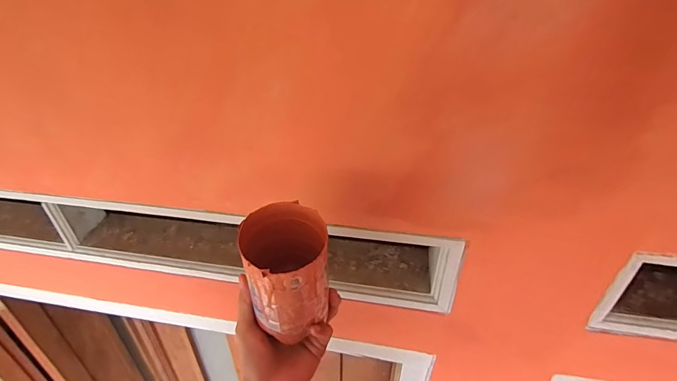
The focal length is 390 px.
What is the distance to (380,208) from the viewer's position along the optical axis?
1.603 ft

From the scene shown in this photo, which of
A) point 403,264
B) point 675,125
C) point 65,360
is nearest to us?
point 675,125

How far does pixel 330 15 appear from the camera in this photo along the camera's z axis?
13.95 inches

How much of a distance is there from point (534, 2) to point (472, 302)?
0.447 metres

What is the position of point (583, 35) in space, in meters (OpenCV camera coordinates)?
(0.204, -0.131, 0.343)

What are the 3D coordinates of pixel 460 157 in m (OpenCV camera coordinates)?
(0.130, -0.037, 0.433)

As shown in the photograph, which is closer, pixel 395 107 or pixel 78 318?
pixel 395 107

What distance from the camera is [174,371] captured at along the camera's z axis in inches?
40.70

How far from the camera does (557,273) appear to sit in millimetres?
552

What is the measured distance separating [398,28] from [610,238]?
35.5cm

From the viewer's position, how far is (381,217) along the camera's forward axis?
0.504 meters

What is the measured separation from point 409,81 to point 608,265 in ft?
1.132

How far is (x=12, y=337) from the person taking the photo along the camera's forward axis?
1.192 metres

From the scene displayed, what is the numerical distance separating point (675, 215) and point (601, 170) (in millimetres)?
95

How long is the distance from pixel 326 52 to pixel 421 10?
3.66 inches

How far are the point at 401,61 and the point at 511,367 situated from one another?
592mm

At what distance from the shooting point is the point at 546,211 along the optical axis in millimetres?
479

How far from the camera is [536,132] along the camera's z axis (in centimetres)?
40.5

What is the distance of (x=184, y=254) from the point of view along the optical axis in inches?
25.74

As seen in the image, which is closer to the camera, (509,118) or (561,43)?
(561,43)

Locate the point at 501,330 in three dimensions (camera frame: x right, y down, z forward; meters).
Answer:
(0.253, 0.218, 0.653)

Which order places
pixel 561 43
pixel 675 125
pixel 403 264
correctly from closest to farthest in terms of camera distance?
pixel 561 43
pixel 675 125
pixel 403 264

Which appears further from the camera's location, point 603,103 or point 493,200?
point 493,200
